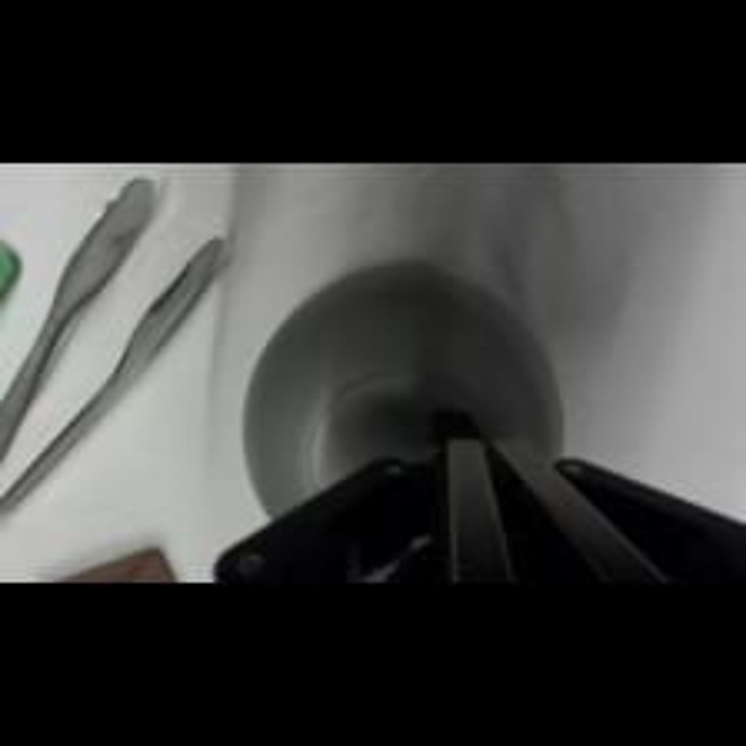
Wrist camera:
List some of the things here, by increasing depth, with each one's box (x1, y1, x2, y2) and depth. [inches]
- metal butter knife: [0, 180, 153, 460], 8.1 in
- metal butter knife: [0, 240, 223, 513], 8.3 in
- green object: [0, 243, 20, 303], 8.7 in

